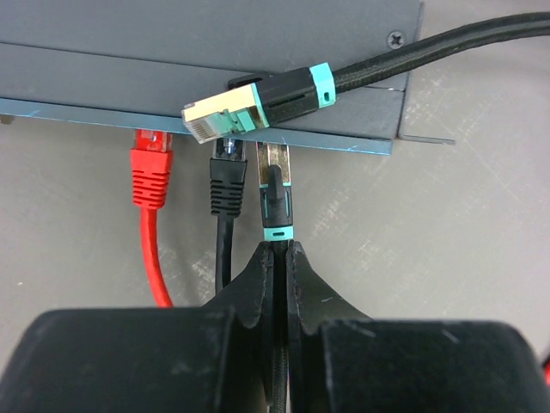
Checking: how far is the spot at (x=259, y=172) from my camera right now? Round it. Around 12 centimeters.
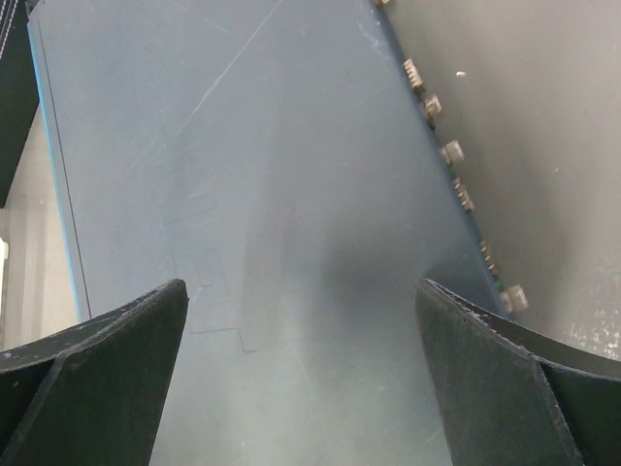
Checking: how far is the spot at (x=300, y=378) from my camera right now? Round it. Around 18 centimeters.
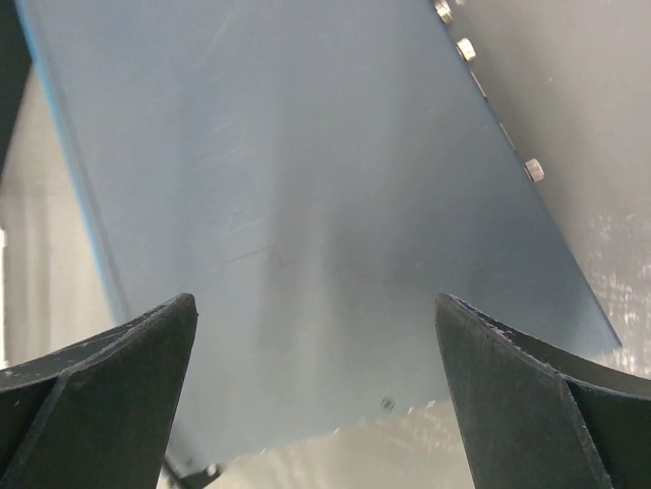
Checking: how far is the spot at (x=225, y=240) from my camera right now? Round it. Around 24 centimeters.
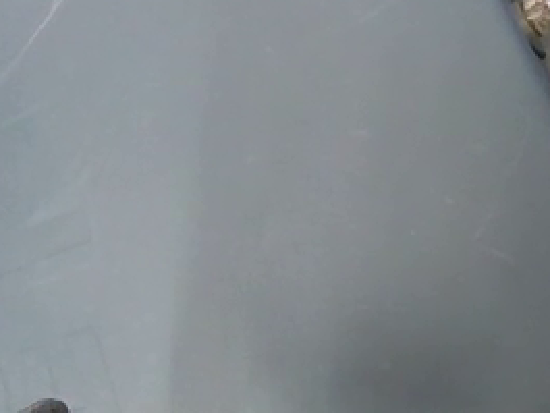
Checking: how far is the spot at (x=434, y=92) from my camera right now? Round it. Around 17 centimeters.
